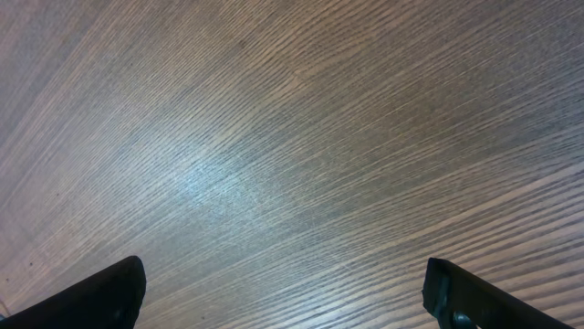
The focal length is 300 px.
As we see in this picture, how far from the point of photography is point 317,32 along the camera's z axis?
0.621 ft

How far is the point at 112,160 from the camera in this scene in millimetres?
271

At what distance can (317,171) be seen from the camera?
207mm

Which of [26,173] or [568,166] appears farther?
[26,173]

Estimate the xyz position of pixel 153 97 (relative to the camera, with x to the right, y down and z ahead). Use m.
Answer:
(-0.111, -0.054, 0.242)

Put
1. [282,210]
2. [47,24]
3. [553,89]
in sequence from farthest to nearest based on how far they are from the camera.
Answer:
[47,24] > [282,210] > [553,89]

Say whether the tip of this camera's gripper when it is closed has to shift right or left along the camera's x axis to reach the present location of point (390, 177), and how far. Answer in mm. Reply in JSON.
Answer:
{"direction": "right", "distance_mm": 66}

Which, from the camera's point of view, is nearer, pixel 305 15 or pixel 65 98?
pixel 305 15

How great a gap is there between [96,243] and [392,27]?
331 mm

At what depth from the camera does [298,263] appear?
227 millimetres

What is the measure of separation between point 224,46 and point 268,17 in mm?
39

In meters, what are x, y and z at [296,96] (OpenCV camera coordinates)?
(0.005, -0.046, 0.202)

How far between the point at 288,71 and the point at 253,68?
27 mm

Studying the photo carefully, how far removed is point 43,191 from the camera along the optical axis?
1.029 feet

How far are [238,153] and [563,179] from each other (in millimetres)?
201

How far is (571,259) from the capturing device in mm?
167

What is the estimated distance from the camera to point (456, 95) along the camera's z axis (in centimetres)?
17.0

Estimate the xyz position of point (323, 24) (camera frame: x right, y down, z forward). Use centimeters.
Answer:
(2.2, -8.8, 18.7)

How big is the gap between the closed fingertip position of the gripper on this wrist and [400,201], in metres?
0.122

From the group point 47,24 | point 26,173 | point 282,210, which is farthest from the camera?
point 26,173

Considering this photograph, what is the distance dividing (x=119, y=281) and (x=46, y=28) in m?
0.299

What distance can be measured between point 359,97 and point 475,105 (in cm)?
6.6

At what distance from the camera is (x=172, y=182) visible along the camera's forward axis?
9.92 inches

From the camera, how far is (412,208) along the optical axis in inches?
7.51

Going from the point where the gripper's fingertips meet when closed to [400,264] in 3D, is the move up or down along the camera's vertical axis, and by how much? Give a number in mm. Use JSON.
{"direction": "down", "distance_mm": 34}

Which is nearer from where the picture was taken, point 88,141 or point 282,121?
point 282,121

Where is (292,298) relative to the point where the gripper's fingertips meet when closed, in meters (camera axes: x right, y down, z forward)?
(0.003, 0.072, 0.140)
